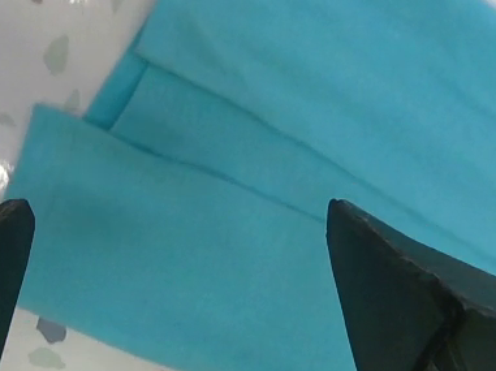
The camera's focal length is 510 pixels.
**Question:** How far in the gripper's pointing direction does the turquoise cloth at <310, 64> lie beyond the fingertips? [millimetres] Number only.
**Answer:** 95

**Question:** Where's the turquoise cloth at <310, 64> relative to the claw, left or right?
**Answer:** right

